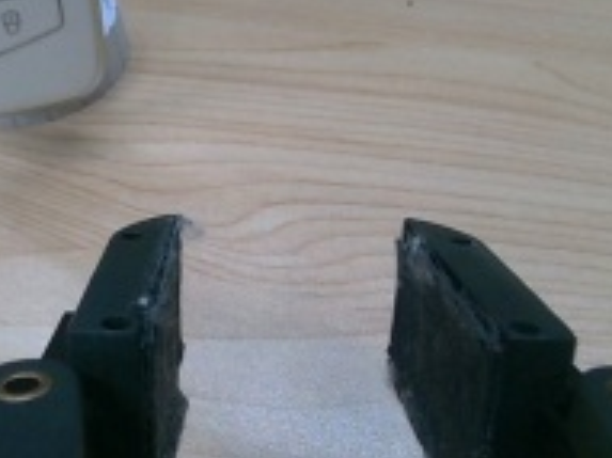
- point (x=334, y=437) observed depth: 136 mm.
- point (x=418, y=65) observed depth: 209 mm.
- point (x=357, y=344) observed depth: 149 mm.
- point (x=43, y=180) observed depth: 182 mm.
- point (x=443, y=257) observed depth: 94 mm.
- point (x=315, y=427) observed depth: 137 mm.
